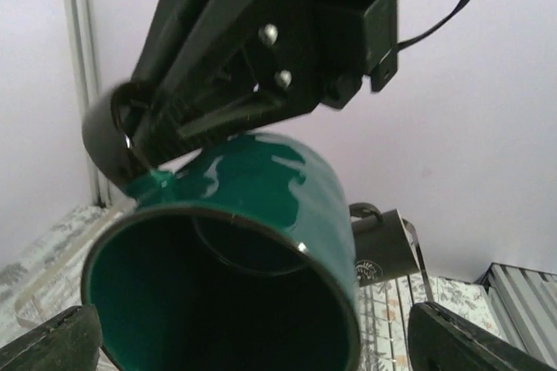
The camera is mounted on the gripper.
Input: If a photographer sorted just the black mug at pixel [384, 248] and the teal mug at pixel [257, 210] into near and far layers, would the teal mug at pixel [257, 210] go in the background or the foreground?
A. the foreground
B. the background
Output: A
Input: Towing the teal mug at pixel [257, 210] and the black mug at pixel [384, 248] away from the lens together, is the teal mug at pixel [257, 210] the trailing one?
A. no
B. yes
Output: B
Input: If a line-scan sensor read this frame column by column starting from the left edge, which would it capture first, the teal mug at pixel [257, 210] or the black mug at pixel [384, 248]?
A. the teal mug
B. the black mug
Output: A
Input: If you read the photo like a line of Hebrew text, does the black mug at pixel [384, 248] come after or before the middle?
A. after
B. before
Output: B
